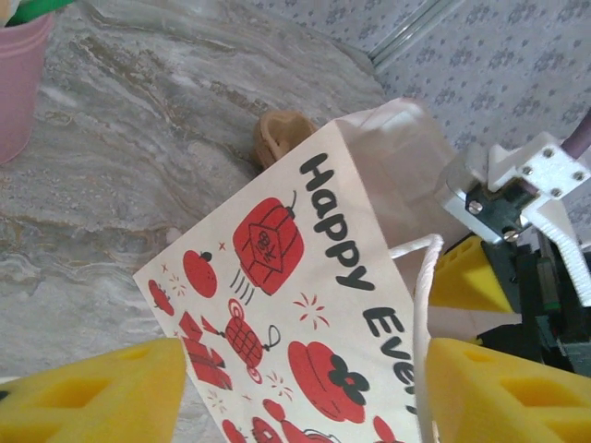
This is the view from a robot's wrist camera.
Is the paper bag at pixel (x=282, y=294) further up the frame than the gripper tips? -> yes
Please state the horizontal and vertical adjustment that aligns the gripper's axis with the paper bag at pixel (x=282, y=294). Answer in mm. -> left: 13; down: 61
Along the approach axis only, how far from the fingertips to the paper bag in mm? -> 108
